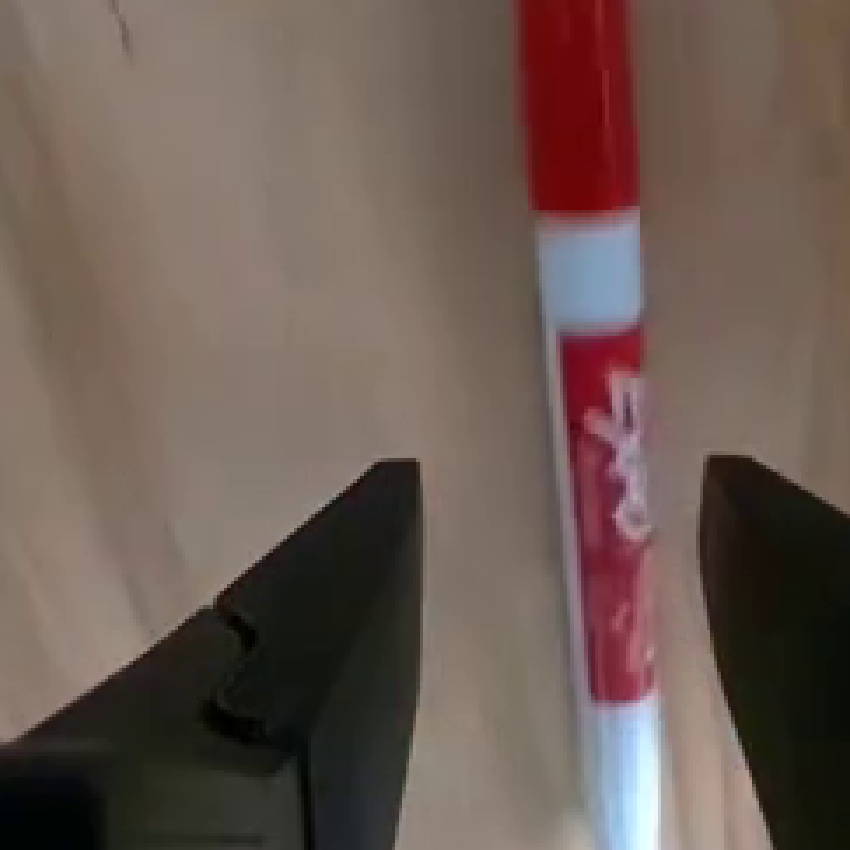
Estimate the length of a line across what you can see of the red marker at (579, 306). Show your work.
Real size ≈ 1.0 cm
Edges: (544, 309), (642, 302)
Size in the image = √((642 − 544)² + (309 − 302)²) = 98 px
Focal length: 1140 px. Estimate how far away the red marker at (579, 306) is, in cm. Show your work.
Distance = focal length × real size ÷ size in the image = 1140 × 1.0 ÷ 98 = 11.6 cm
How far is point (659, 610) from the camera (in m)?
0.146
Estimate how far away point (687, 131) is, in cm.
12.7
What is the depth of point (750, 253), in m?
0.133
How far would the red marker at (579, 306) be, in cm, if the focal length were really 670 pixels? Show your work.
Distance = focal length × real size ÷ size in the image = 670 × 1.0 ÷ 98 = 6.8 cm
